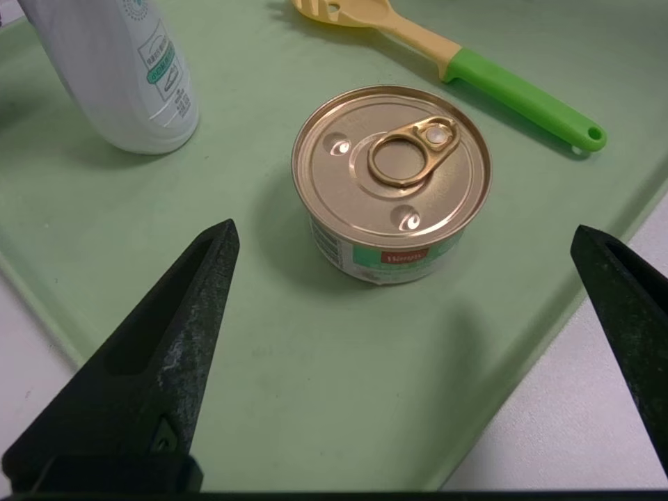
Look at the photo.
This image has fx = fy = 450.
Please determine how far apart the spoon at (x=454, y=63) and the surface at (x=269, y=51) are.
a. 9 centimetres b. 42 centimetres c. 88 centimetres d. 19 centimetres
a
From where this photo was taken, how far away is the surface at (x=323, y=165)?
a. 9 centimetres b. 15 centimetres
b
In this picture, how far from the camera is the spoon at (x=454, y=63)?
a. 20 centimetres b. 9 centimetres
a
